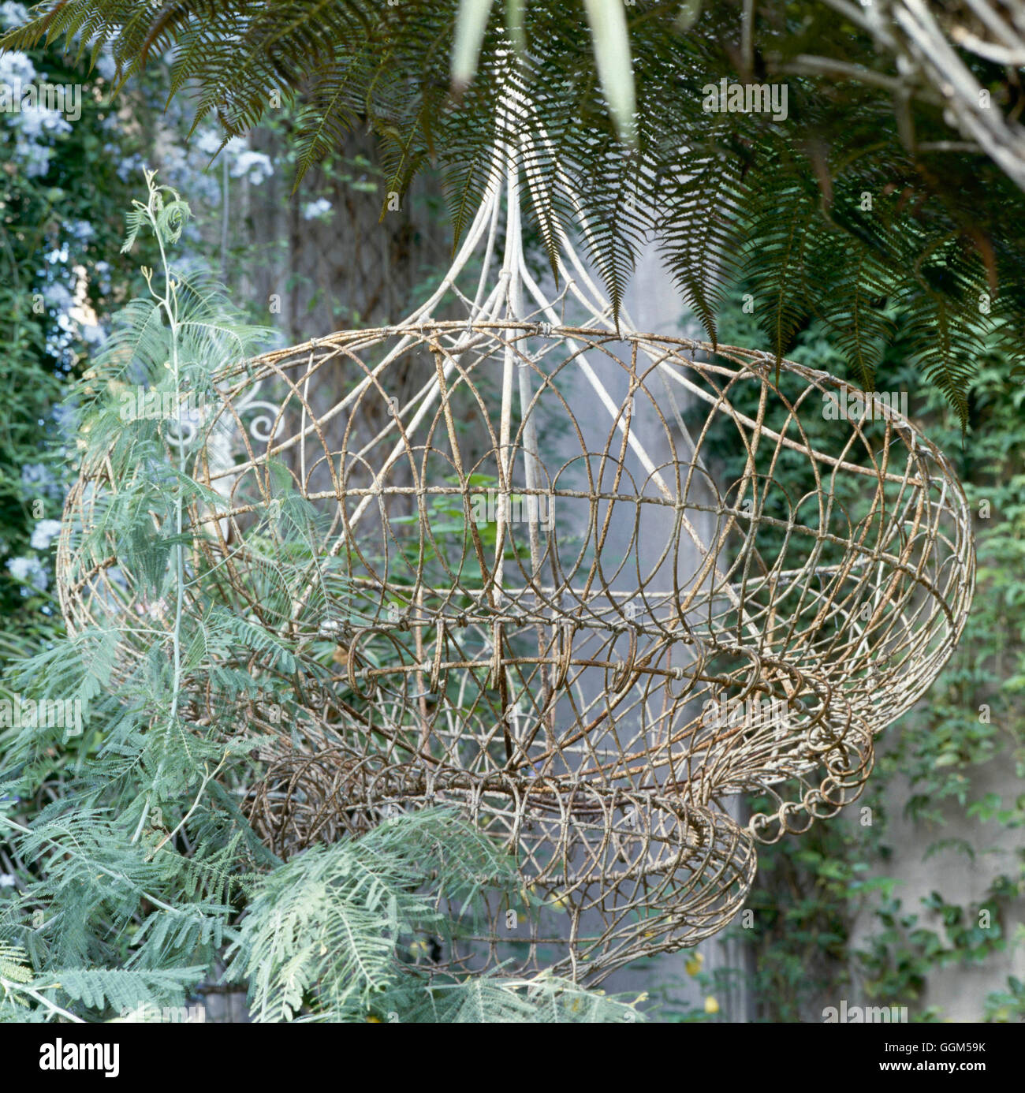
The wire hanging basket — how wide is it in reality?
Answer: 0.66 meters
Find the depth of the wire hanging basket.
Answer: 1.37 meters
